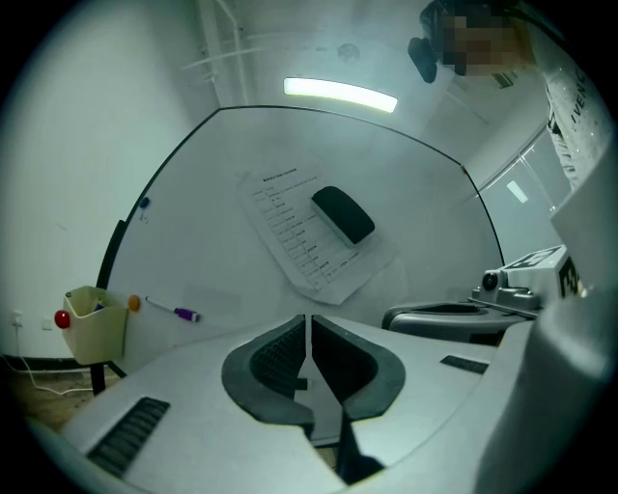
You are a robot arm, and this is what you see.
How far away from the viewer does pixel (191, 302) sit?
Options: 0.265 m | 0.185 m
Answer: 0.185 m
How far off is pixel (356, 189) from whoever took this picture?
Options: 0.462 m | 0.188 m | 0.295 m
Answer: 0.295 m
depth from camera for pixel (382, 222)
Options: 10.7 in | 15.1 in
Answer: 10.7 in
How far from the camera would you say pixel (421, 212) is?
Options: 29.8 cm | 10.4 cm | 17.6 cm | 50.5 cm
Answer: 29.8 cm
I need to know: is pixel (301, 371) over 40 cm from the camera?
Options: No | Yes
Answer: No
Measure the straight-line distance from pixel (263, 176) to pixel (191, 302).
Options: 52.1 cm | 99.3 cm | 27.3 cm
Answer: 27.3 cm
